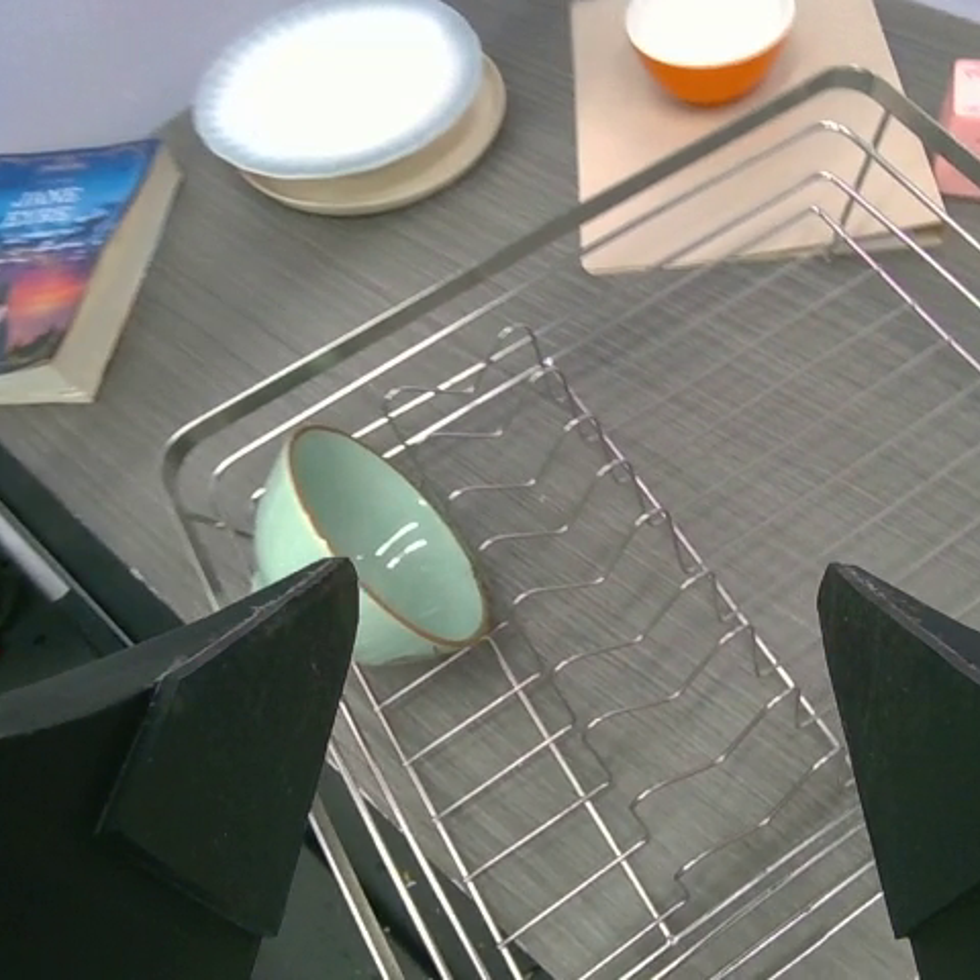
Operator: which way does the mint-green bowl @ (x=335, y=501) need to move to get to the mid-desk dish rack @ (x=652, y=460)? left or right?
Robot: Right.
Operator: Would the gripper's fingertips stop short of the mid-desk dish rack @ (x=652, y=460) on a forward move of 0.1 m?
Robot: Yes.
